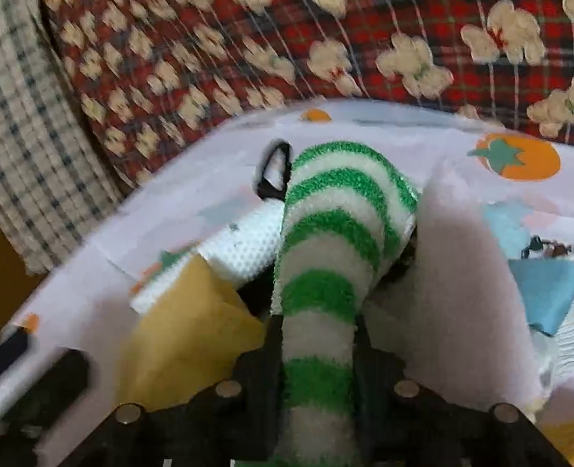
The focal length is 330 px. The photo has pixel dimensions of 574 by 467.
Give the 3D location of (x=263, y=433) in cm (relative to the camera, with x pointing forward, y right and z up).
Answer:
(6.5, -0.6, -4.5)

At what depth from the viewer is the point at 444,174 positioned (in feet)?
0.399

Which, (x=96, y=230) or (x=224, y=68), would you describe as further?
(x=224, y=68)

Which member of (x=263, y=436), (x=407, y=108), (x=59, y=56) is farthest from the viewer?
(x=59, y=56)

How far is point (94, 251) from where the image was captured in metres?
0.343

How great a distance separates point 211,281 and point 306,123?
31.7cm

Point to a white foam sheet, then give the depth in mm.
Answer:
(461, 300), 95 mm

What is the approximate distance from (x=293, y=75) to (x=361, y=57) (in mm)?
109

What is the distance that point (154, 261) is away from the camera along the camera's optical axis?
29.2cm

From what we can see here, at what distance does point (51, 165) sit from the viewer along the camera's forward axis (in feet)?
2.335

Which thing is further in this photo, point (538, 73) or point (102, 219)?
point (102, 219)

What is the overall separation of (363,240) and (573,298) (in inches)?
3.50

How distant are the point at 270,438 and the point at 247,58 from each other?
443mm

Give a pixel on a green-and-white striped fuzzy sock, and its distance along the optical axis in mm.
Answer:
(337, 257), 113 mm

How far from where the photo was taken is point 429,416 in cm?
6.2

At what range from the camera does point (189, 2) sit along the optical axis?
0.358 meters

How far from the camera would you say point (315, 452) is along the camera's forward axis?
71mm

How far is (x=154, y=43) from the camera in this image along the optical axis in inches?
20.48

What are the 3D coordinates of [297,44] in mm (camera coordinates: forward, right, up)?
(338, 9, 218)
